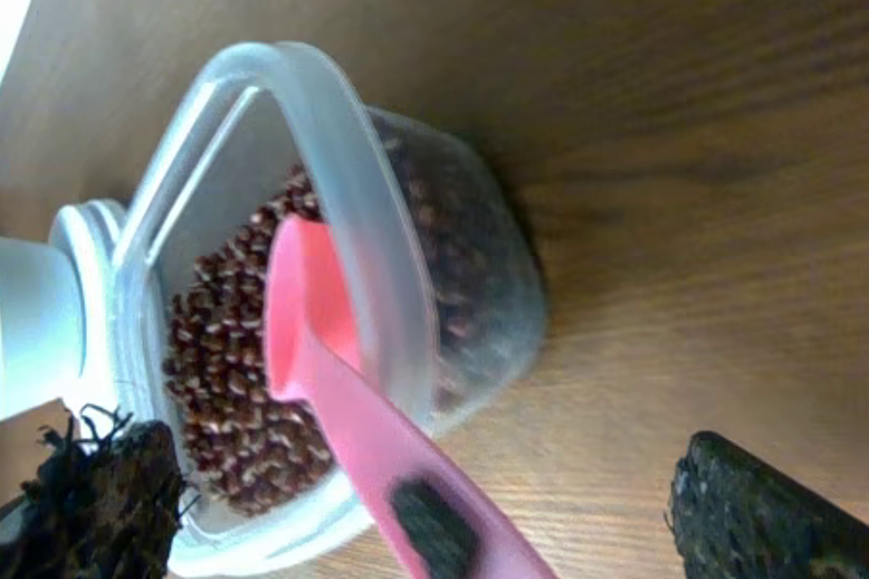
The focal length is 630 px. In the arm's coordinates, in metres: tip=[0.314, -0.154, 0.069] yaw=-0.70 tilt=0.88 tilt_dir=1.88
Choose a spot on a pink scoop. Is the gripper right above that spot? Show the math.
Pink scoop: pixel (387, 453)
Spot straight below the gripper: (433, 461)
Offset right in the image ≈ -0.009 m
Offset up in the image ≈ -0.001 m
Image right, in the arm's axes = (cos(yaw), sin(yaw)) = (cos(-0.70), sin(-0.70)) = (0.765, -0.644)
Image up, in the arm's axes = (-sin(yaw), cos(yaw)) = (0.644, 0.765)
Move = offset right × image right + offset up × image up = -0.009 × (0.765, -0.644) + (-0.001) × (0.644, 0.765) = (-0.008, 0.005) m
New position = tip + move = (0.314, -0.154) + (-0.008, 0.005) = (0.306, -0.149) m
Length of the move = √((-0.008)² + 0.005²) = 0.009 m
Lined up (within 0.02 m)? 0.009 < 0.02, so yes
